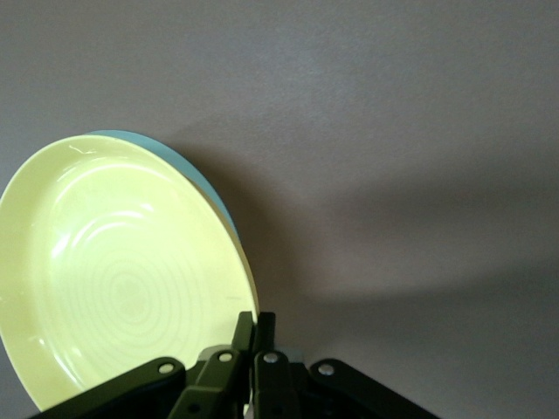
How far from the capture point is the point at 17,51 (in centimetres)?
22.6

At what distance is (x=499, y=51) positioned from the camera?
0.151m

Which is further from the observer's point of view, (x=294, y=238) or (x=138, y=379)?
(x=294, y=238)

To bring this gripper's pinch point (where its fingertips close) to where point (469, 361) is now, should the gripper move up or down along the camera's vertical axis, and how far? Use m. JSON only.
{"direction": "down", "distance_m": 0.021}

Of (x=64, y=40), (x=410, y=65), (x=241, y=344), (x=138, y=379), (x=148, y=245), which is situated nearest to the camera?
(x=138, y=379)

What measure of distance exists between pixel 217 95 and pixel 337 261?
0.380 feet

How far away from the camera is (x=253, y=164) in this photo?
19.3cm

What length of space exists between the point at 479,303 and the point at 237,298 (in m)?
0.125

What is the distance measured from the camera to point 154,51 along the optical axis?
198 mm

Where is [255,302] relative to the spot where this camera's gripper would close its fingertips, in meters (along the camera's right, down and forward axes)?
(-0.001, -0.018, -0.010)

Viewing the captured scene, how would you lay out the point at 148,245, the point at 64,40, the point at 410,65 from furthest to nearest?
1. the point at 64,40
2. the point at 148,245
3. the point at 410,65

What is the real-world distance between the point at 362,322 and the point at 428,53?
0.144m

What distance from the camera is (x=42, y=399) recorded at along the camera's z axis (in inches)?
8.14

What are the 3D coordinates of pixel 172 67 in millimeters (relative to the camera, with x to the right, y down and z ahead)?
(-64, -84, 196)

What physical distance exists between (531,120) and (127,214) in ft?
0.688

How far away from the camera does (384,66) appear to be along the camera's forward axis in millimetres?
165

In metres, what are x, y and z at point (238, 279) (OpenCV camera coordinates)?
(-0.022, 0.035, 0.174)

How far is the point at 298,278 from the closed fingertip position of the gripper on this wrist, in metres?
0.045

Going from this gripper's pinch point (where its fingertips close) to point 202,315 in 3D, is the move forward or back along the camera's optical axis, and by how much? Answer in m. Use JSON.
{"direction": "forward", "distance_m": 0.023}

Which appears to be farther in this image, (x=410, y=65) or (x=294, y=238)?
(x=294, y=238)

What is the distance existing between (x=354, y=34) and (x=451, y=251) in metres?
0.120

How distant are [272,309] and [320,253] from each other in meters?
0.048

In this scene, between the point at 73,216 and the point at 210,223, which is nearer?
the point at 210,223

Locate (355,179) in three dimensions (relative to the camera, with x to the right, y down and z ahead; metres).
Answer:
(0.039, -0.017, 0.179)

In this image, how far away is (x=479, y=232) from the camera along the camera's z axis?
16.7cm

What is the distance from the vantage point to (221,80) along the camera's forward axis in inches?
7.46

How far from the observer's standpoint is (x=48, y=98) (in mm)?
226
